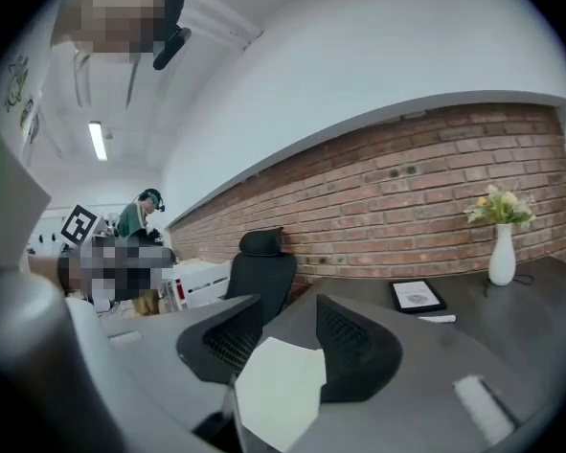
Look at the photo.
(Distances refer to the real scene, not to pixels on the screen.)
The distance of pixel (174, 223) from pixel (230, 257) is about 236.8 cm.
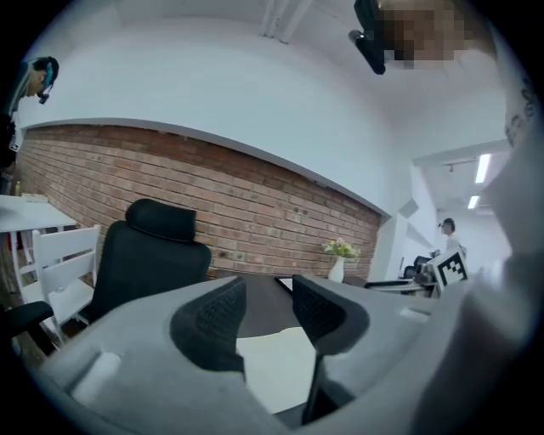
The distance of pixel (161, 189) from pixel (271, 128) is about 68.9 cm.
